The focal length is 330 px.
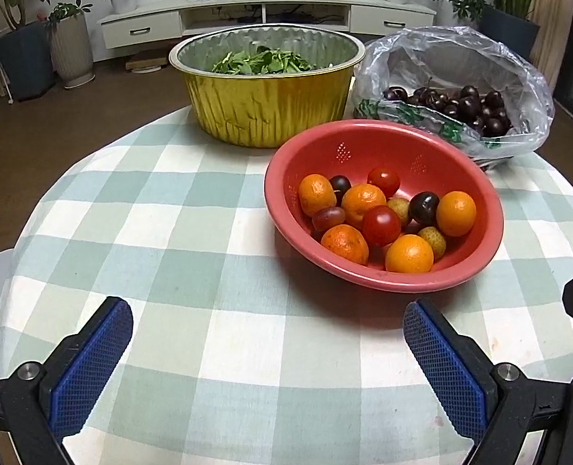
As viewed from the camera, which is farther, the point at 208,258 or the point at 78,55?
the point at 78,55

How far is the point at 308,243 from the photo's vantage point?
0.21m

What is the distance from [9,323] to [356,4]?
6.465 ft

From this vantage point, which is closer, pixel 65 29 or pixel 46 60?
pixel 65 29

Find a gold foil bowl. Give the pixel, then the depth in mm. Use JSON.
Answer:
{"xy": [267, 105], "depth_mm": 323}

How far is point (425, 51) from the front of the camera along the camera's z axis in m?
0.36

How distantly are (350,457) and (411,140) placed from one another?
11.04 inches

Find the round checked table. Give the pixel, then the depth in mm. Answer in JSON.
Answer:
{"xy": [170, 249], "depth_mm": 274}

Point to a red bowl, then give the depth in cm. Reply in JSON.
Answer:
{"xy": [454, 169], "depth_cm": 27.9}

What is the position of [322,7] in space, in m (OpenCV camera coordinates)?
(0.245, -1.389, 1.697)

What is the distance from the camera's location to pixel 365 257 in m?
0.25

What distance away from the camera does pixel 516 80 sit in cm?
30.0

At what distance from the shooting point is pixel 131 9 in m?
1.53

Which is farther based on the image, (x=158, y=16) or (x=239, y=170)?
(x=158, y=16)

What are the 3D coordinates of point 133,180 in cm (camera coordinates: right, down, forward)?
(-17.0, -5.6, 33.7)

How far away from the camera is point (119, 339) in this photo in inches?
3.71

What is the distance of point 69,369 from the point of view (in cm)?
6.6

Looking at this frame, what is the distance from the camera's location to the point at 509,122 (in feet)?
1.10

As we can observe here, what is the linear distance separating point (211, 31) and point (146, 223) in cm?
183.5

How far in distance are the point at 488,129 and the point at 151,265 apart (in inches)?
16.52
